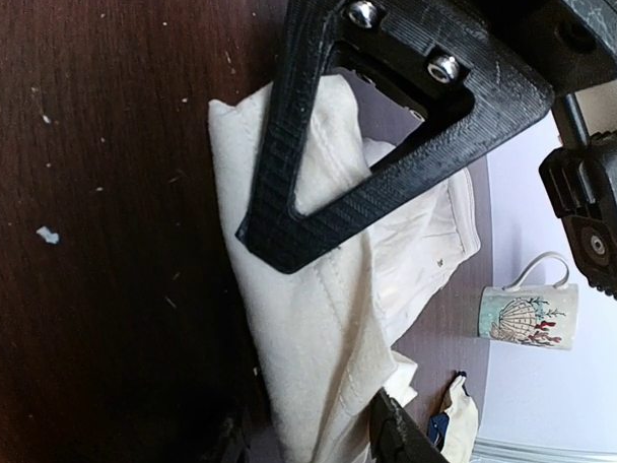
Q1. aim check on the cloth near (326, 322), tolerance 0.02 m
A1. No.

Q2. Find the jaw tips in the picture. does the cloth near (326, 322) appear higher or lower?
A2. Higher.

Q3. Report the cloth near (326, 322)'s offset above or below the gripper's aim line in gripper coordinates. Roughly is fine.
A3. 0.03 m up.

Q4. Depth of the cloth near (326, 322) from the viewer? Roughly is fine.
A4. 0.09 m.

